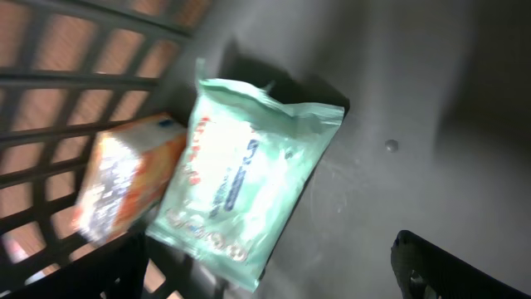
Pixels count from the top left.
[request] Does the pale green wipes packet located at (259,139) fit in 1 in of space side to side?
[A] No [B] Yes
[reply] A
